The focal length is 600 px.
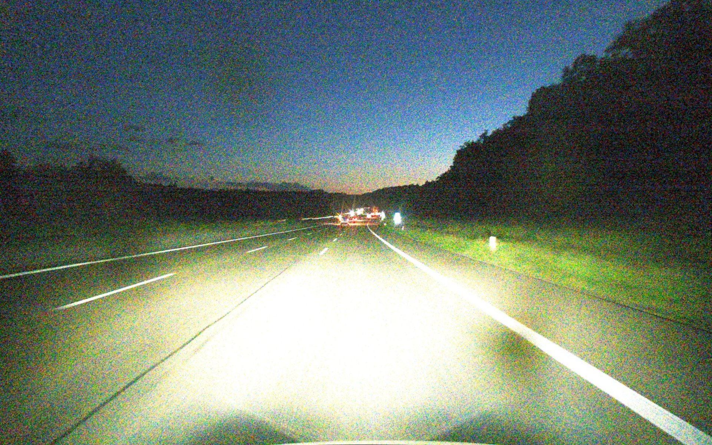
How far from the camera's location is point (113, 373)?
6.03 meters

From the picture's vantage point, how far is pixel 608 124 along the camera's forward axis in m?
45.7

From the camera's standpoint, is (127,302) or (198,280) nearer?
(127,302)

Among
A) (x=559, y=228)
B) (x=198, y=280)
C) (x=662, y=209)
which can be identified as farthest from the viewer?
(x=559, y=228)

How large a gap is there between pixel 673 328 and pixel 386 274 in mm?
9793

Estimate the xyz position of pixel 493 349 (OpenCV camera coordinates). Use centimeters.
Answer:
(167, 158, 759)

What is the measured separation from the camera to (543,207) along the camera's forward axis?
3254 cm

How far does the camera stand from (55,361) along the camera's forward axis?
21.6 ft

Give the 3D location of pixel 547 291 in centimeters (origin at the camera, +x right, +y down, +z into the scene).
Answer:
(448, 166, 1441)

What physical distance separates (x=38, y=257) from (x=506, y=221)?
28.3 metres

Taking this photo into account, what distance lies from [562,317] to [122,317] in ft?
24.0

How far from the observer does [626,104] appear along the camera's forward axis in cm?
4478

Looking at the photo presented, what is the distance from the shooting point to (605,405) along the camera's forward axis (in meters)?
5.21

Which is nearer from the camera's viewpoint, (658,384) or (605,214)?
(658,384)

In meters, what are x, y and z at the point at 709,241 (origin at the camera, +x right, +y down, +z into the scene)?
(9.29, 0.58, 16.01)

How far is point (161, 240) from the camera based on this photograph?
100ft

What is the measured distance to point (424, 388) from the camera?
18.6 ft

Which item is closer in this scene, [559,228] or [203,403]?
[203,403]

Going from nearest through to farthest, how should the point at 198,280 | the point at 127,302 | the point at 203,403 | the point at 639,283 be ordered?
the point at 203,403 → the point at 127,302 → the point at 639,283 → the point at 198,280

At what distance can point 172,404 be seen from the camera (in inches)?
200

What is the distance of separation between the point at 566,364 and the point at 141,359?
4.75 m

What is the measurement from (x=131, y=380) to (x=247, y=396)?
1.26 m

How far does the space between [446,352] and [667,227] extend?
14865 millimetres
